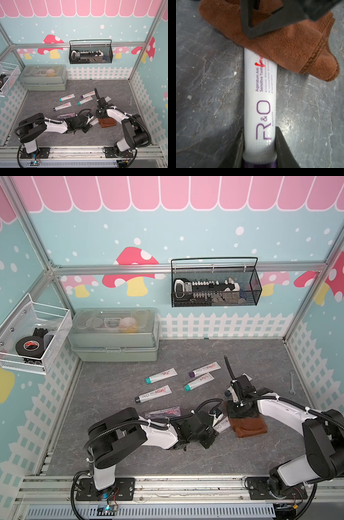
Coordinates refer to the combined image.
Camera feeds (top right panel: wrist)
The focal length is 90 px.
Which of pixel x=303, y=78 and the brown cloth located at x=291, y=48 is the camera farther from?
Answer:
Pixel x=303, y=78, it's more distant.
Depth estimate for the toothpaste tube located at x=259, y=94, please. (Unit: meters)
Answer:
0.088 m, roughly.
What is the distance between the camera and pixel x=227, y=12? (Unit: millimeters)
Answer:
About 99 mm from the camera.
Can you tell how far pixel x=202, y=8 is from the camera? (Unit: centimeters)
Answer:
10.1 cm.
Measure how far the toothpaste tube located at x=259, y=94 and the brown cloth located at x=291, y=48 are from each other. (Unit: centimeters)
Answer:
Around 5.3 cm, point to point.
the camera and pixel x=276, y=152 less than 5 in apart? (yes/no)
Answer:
Yes.
